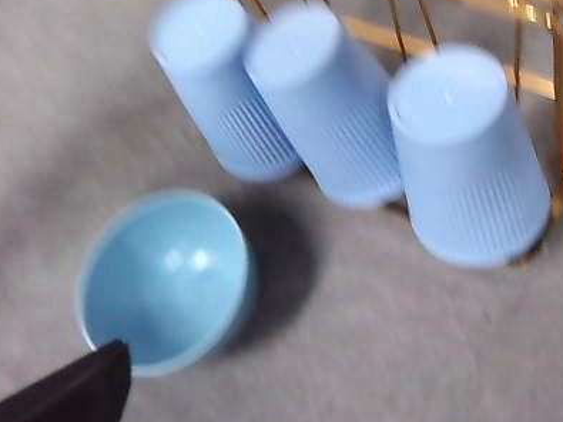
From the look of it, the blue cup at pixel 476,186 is 30.8 cm from the camera.
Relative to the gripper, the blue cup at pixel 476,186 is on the right.
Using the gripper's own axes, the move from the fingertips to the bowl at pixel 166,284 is 14.3 cm left, 14.7 cm down and 30.4 cm forward.
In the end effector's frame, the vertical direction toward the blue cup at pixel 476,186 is down.
